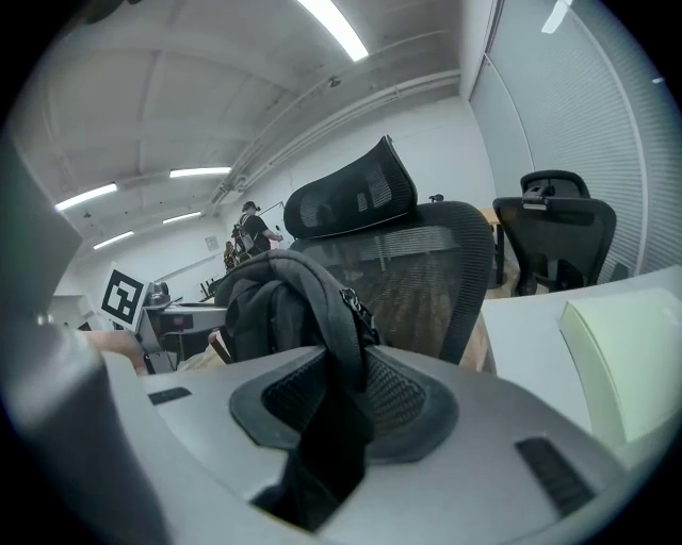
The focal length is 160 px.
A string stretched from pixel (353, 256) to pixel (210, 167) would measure 12.8 feet.
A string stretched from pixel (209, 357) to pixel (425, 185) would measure 13.5 feet.
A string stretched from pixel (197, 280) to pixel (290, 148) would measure 17.4 feet.
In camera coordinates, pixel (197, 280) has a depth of 14.7 feet.
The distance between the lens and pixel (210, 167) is 7.7 feet.
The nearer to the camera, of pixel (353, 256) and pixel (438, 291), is pixel (438, 291).
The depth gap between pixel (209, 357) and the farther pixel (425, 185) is 2.3 feet.
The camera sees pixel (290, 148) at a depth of 8.7 feet.
